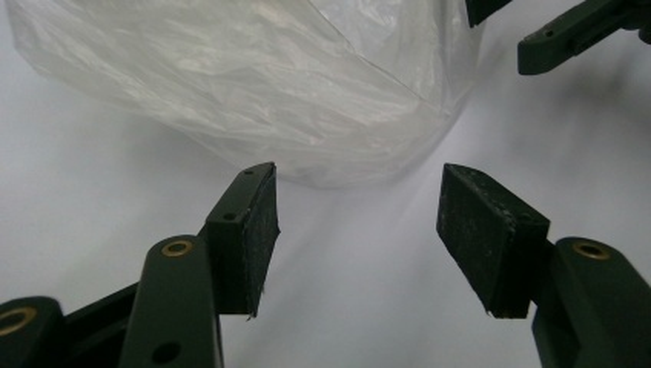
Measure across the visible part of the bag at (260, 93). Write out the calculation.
Physical size ≈ 22.9 cm
Edges: (85, 93), (465, 93)
Apparent size = 465 - 85 = 380 px
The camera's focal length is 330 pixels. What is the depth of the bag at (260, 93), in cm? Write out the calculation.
Distance from the camera = focal length · physical size / apparent size = 330 · 22.9 / 380 = 19.9 cm
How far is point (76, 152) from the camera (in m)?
0.158
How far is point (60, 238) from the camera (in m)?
0.141
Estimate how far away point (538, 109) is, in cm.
23.4
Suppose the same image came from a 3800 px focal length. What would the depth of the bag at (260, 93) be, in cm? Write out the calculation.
Distance from the camera = focal length · physical size / apparent size = 3800 · 22.9 / 380 = 229.0 cm
